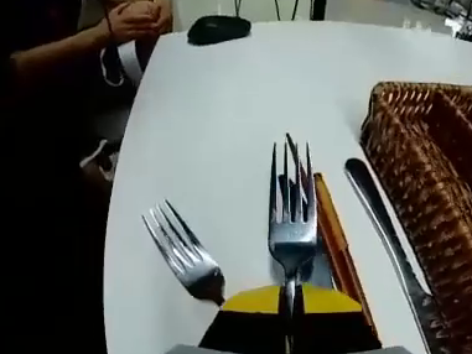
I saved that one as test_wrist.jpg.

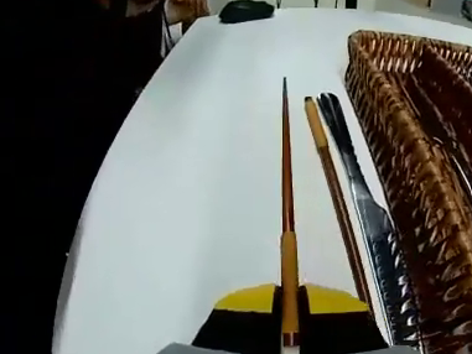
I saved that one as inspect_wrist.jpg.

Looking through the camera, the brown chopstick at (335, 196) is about 15 centimetres away.
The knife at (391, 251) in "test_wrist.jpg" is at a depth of 15 centimetres.
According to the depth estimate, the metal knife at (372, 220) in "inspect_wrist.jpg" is 14 centimetres from the camera.
